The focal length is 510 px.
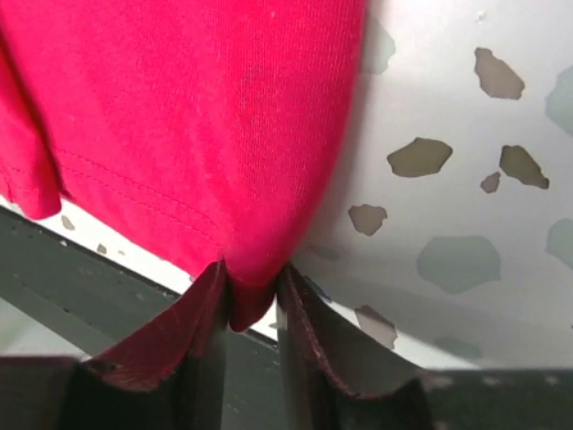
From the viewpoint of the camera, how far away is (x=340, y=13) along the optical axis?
8.8 centimetres

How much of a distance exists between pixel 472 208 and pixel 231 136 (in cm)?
5.4

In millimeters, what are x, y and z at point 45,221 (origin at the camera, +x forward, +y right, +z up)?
(234, -115, -3)

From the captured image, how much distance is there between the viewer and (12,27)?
0.473 feet

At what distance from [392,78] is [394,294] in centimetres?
6.0

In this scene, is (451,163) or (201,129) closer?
(451,163)

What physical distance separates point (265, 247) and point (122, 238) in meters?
0.094

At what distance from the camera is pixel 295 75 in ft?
0.322

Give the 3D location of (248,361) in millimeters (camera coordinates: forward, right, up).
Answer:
(201, -16, -58)

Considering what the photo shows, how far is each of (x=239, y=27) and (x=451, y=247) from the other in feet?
0.212

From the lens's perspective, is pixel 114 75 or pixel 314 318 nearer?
pixel 314 318

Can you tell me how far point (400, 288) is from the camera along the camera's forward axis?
13.0cm

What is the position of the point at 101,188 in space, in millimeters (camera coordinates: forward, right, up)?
(167, -62, 9)

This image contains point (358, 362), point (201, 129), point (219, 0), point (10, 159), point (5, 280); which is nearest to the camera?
point (358, 362)

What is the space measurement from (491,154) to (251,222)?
0.186 ft

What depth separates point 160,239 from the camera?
16.4 centimetres

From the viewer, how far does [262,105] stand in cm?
10.6

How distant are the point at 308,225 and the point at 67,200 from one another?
110 millimetres

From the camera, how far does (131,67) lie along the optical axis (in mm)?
126

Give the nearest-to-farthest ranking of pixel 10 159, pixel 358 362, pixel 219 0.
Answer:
pixel 358 362
pixel 219 0
pixel 10 159

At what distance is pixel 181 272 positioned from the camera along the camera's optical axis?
0.621 feet

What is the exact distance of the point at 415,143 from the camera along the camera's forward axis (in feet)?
0.329

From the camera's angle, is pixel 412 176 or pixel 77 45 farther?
pixel 77 45
